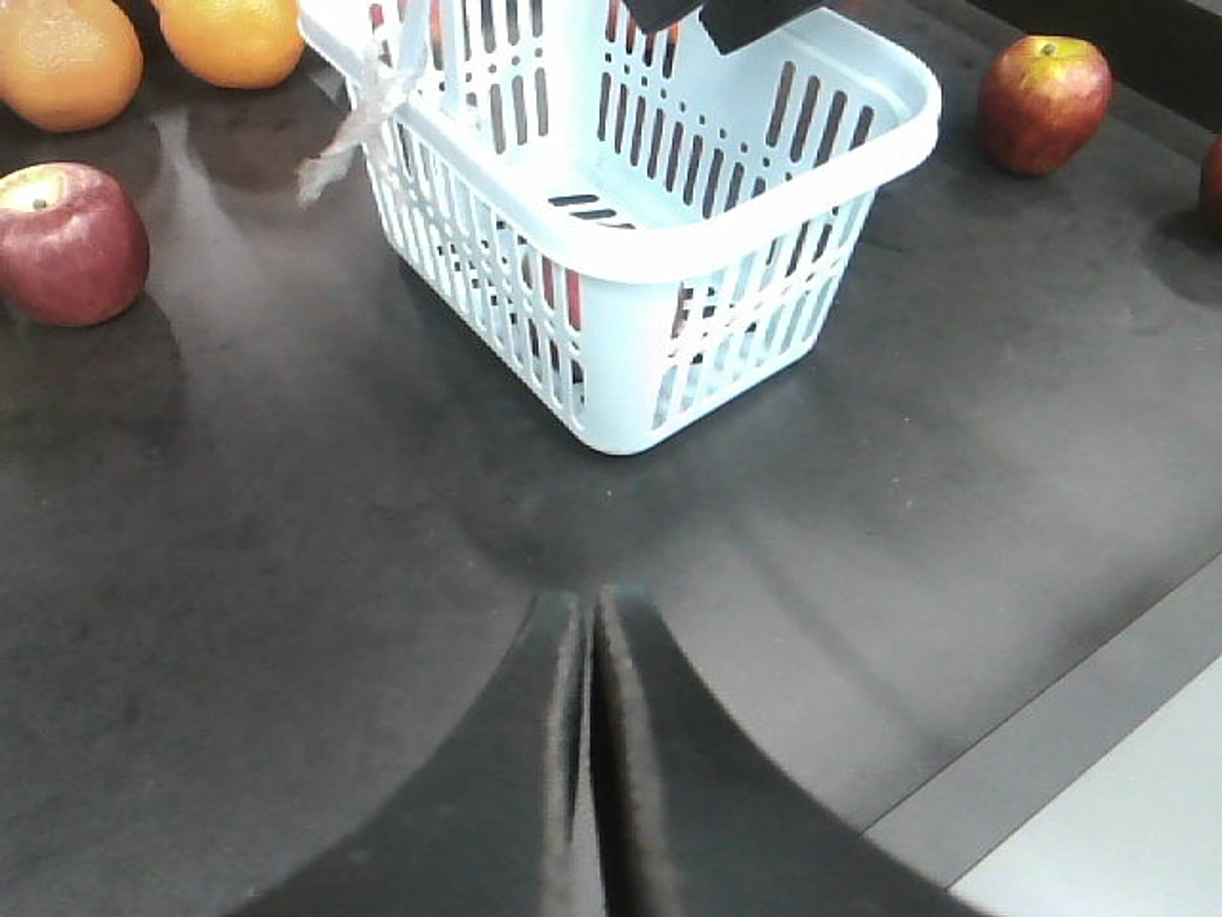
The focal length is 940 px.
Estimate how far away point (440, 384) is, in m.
0.484
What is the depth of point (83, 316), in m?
0.490
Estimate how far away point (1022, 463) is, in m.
0.457
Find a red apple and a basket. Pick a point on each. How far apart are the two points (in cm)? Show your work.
Red apple: pixel (73, 239), depth: about 46.5 cm
Basket: pixel (634, 205), depth: about 57.7 cm
Gap across the image: about 28.5 cm
Depth gap = 57.7 - 46.5 = 11.2 cm
Distance = sqrt(gap across the image^2 + depth gap^2) = sqrt(28.5^2 + 11.2^2) = 30.6 cm
